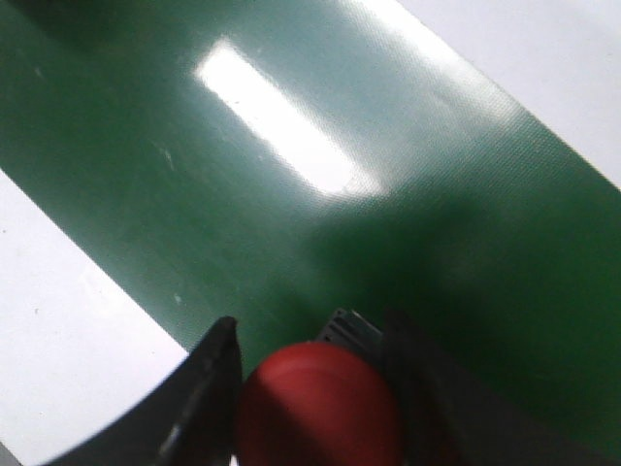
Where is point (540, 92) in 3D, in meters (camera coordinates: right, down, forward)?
(0.113, -0.062, 0.233)

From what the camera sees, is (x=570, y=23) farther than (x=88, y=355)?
No

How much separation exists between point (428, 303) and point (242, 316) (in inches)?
2.74

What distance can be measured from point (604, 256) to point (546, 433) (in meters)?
0.117

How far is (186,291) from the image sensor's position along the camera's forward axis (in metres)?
0.187

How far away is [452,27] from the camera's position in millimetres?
238

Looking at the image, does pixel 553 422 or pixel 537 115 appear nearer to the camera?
pixel 553 422

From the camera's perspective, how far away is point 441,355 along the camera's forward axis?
91mm

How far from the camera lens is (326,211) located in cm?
17.7

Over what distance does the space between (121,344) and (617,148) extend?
0.895ft

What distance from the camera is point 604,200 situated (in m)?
0.161

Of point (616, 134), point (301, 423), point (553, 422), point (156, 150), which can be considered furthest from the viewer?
point (616, 134)

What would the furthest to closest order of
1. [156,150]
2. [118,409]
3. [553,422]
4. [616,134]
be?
[118,409], [616,134], [156,150], [553,422]

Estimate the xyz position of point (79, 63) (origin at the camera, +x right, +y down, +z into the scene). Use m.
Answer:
(-0.091, -0.063, 0.192)

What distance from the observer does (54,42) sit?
194 mm

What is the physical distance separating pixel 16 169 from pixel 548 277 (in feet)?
0.682

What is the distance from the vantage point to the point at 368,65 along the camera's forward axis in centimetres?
17.4

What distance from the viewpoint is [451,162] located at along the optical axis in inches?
6.69

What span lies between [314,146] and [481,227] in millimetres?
66

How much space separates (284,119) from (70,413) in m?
0.213

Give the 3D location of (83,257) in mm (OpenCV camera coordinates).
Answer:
(-125, 20, 270)

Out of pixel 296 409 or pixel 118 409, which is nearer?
pixel 296 409

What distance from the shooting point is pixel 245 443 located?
9.3 cm
